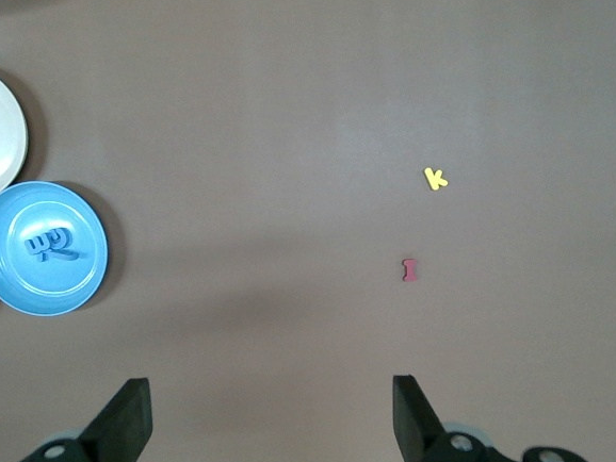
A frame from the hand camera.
Could you estimate how far the spot at column 242, row 200 is from the camera? In mm, please. Tell me briefly.
I'd say 596 millimetres.
Range to the spot at column 474, row 61? In mm, please. Tell me briefly.
Estimated at 570 millimetres.
What distance is the spot at column 409, row 334 from the camera at? In mm, please. Tell me briefly.
Approximately 609 millimetres.
Checking: how far is the spot at column 409, row 334 from the spot at column 12, row 65? In mm, please. Tell me briefly.
They're about 701 millimetres apart.
